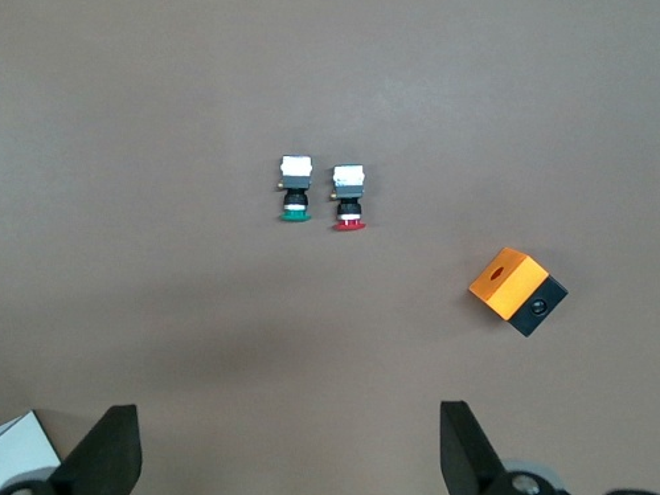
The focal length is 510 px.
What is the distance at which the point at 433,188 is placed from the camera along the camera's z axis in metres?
0.638

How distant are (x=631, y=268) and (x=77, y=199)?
70.8 centimetres

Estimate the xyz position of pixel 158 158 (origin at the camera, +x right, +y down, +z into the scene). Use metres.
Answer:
(-0.214, -0.111, 0.629)

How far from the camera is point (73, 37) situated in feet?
1.990

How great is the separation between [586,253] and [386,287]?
0.257 metres

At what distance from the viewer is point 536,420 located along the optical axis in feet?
2.240

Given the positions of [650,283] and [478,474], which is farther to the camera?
[650,283]

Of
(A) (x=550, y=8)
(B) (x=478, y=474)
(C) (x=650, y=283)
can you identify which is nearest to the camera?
(B) (x=478, y=474)

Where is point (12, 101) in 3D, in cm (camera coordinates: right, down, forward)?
(-39.3, -18.1, 61.7)

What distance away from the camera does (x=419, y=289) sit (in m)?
0.656

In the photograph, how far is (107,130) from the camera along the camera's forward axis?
2.045 feet

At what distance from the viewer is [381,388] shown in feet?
2.212

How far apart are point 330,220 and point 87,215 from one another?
1.001 feet

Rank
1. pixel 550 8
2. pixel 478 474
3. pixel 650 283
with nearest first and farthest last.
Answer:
pixel 478 474 < pixel 550 8 < pixel 650 283

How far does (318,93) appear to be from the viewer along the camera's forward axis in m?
0.619

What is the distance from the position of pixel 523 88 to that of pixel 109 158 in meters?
0.519

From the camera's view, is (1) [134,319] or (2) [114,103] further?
(1) [134,319]

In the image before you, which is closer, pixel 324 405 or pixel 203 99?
pixel 203 99

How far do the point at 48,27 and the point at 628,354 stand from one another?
2.758 feet

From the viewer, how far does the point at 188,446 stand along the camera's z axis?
2.242ft

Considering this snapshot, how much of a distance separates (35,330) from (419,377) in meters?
0.503

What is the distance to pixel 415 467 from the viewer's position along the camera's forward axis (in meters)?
0.691

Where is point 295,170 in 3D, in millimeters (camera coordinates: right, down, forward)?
(-41, -92, 606)
